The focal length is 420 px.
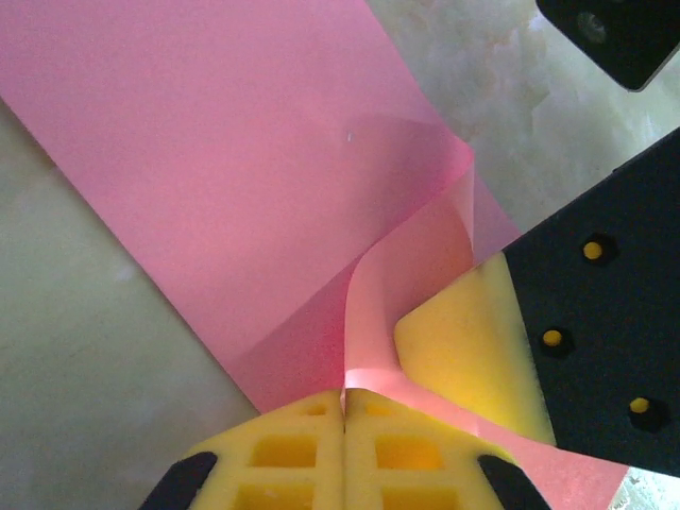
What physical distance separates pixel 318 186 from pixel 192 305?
0.140 feet

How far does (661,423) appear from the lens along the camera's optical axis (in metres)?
0.07

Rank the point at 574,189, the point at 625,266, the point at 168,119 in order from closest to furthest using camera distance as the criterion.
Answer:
the point at 625,266
the point at 168,119
the point at 574,189

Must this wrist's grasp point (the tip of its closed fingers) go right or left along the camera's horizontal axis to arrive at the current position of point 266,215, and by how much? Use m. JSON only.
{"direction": "left", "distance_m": 0.018}

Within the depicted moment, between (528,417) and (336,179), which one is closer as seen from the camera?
(528,417)

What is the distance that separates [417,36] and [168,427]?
13.3cm

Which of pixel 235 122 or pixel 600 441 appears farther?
pixel 235 122

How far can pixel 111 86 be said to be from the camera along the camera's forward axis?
8.7cm

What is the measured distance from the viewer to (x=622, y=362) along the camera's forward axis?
0.225ft

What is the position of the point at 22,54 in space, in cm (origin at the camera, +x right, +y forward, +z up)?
(-6.1, 8.0, 3.9)

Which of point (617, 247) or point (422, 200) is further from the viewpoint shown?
point (422, 200)

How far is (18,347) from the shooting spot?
0.07 metres

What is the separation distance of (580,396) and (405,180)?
72 millimetres

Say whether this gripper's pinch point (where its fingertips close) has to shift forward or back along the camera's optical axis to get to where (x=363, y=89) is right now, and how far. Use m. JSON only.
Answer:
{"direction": "forward", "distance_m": 0.025}

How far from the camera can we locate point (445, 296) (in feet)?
0.28

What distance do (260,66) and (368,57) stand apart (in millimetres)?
36

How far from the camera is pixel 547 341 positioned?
7.5cm

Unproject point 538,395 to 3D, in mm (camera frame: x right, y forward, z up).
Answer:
(35, 74, -25)

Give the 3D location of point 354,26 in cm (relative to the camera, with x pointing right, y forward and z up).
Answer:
(0.4, 12.3, 6.8)

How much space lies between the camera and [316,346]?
0.320 feet

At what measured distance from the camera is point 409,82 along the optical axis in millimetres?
130

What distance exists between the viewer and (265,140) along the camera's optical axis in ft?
0.33

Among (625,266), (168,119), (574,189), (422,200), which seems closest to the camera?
(625,266)

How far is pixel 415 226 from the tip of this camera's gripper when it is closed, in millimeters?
49

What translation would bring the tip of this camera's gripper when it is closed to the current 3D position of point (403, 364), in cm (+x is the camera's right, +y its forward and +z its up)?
(1.5, 0.8, 0.2)

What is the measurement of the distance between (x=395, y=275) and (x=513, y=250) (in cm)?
4.2

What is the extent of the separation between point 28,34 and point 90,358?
0.211 feet
